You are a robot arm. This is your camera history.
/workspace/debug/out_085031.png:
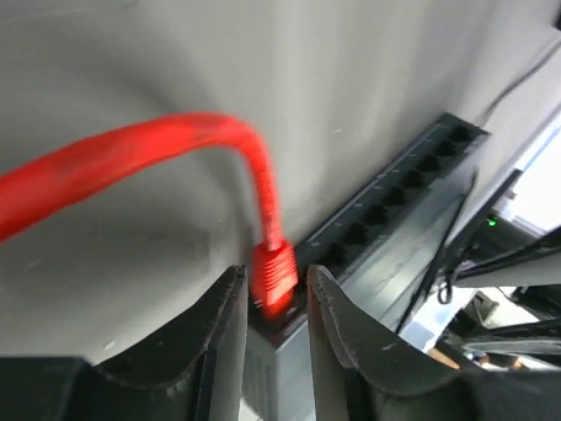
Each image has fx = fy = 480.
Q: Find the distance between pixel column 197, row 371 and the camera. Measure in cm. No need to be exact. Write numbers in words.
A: seven centimetres
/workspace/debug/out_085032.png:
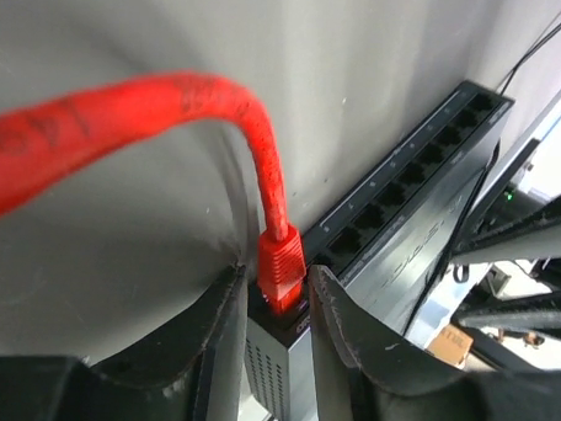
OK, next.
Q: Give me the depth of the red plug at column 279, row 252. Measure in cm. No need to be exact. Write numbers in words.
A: thirteen centimetres
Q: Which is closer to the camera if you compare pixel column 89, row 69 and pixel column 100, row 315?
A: pixel column 89, row 69
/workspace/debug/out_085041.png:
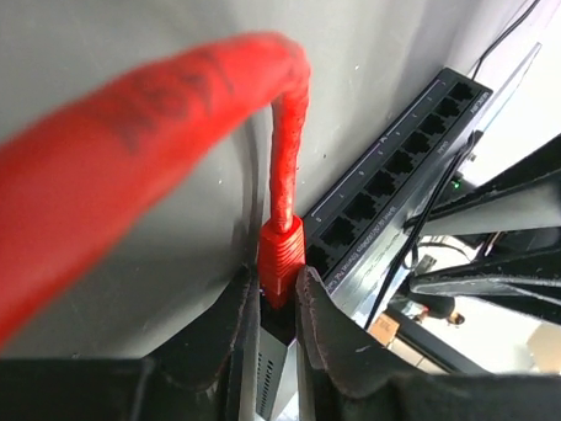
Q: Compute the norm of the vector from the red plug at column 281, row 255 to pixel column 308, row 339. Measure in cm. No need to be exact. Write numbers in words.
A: four centimetres
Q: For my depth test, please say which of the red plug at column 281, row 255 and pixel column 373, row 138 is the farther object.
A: pixel column 373, row 138
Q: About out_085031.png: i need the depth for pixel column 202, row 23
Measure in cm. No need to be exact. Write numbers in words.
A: ten centimetres
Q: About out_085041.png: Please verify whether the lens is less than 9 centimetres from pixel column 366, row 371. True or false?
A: true
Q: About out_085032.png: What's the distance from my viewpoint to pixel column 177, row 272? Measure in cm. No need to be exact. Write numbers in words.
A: twelve centimetres
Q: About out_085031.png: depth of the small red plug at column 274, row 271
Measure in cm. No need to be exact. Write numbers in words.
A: sixteen centimetres
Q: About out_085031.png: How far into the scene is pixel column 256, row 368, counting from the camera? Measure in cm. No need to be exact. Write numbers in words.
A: nineteen centimetres
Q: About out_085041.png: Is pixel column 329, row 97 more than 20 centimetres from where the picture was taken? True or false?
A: false
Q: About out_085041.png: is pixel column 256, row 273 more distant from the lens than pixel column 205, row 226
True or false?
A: true
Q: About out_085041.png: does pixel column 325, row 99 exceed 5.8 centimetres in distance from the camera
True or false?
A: true
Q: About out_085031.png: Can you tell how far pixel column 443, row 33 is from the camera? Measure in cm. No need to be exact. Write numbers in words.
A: twenty centimetres
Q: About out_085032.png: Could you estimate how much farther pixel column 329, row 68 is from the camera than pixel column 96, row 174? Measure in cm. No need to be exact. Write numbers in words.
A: four centimetres
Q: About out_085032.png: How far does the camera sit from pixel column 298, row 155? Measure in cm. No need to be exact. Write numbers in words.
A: fourteen centimetres
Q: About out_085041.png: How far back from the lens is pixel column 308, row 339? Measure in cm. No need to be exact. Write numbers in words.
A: nine centimetres
